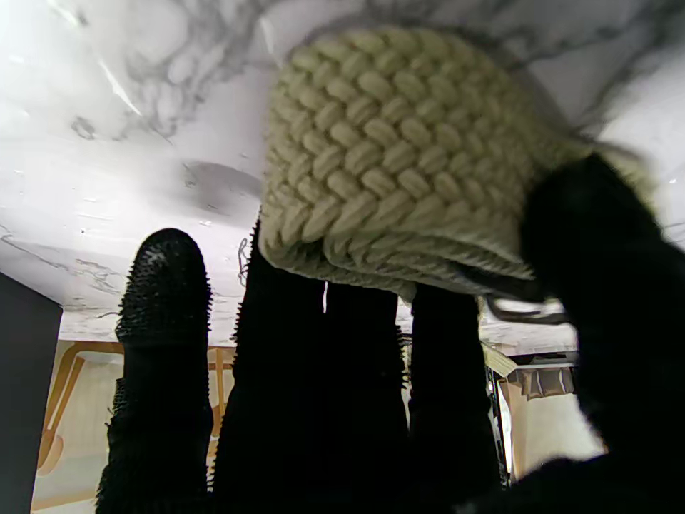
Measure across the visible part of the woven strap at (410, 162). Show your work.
Real span: about 5.0 cm
Edges: (270, 130), (528, 189)
Span in pixels = sqrt((528 - 270)^2 + (189 - 130)^2) = 265 px
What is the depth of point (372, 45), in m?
0.064
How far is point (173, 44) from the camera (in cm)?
6.6
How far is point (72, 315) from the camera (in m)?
0.284
